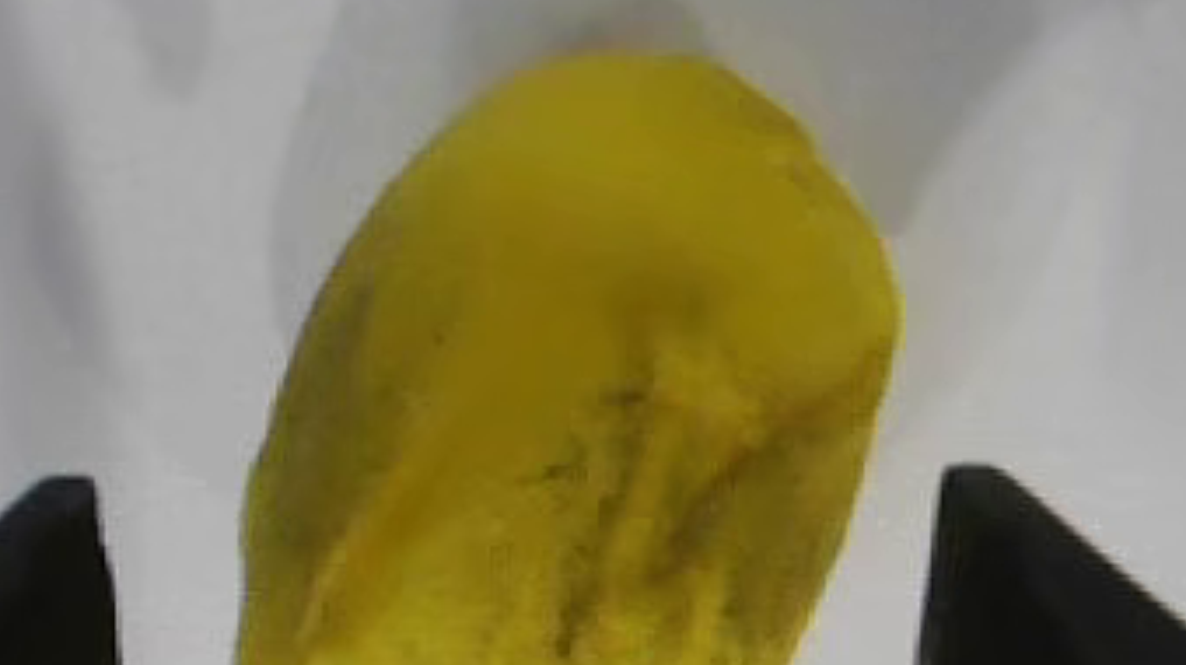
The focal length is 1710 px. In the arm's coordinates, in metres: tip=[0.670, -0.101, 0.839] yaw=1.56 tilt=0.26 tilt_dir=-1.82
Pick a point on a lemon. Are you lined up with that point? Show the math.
Lemon: pixel (565, 470)
Spot straight below the gripper: (522, 550)
Error right in the image ≈ 0.003 m
Error up in the image ≈ 0.006 m
Image right, in the arm's axes = (cos(yaw), sin(yaw)) = (cos(1.56), sin(1.56)) = (0.011, 1.000)
Image up, in the arm's axes = (-sin(yaw), cos(yaw)) = (-1.000, 0.011)
Move = error right × image right + error up × image up = 0.003 × (0.011, 1.000) + 0.006 × (-1.000, 0.011) = (-0.006, 0.003) m
New position = tip + move = (0.670, -0.101) + (-0.006, 0.003) = (0.664, -0.098) m
Distance to move = √((-0.006)² + 0.003²) = 0.007 m
Lined up (within 0.02 m)? 0.007 < 0.02, so yes
